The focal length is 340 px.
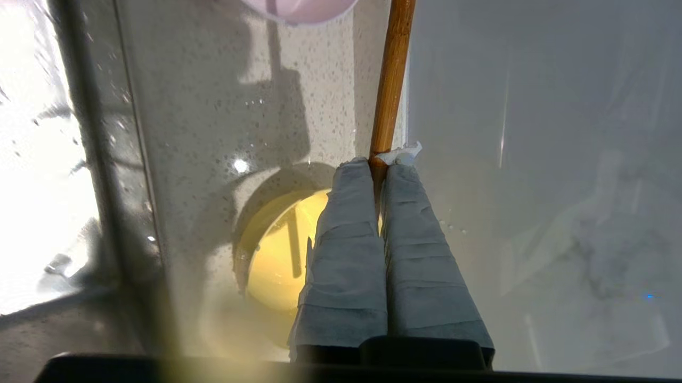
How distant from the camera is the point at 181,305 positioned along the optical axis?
23.9 centimetres

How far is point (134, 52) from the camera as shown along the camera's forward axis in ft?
0.628

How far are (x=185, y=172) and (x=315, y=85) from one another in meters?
0.114

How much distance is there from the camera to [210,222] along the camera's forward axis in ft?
0.756

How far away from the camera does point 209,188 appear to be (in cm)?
22.5

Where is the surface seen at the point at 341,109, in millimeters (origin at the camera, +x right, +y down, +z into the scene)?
(1, -65, 279)

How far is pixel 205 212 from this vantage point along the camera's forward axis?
227mm

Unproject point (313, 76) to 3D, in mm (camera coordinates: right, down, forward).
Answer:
(-20, -85, 258)

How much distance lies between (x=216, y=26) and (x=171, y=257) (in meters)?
0.152

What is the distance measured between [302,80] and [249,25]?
5.1cm

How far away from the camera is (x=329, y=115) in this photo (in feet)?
0.894

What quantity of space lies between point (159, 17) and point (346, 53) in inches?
5.28

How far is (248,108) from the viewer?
230 millimetres

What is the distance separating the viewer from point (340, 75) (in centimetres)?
27.2

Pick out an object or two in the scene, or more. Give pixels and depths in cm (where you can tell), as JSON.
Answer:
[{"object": "pale pink bowl", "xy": [298, 10]}, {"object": "counter", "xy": [212, 107], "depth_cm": 21.7}, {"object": "yellow-green bowl", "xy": [277, 260]}, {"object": "brown chopstick", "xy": [390, 79]}]
